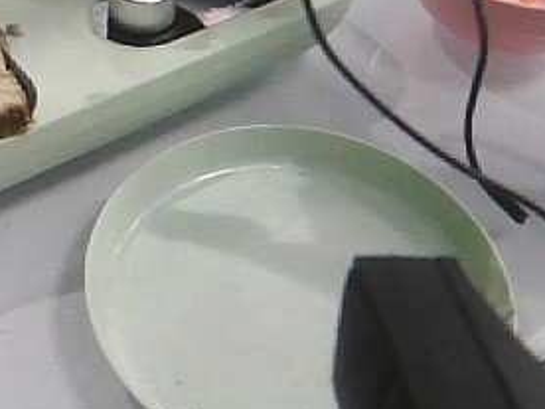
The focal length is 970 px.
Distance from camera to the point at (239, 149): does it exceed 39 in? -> no
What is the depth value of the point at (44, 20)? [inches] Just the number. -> 18.6
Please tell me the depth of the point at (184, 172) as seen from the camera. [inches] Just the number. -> 18.9
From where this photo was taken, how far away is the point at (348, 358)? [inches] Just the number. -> 4.5
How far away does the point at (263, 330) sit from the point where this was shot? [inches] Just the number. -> 17.0
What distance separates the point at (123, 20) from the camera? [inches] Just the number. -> 18.3
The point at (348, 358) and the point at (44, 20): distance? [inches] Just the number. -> 15.5
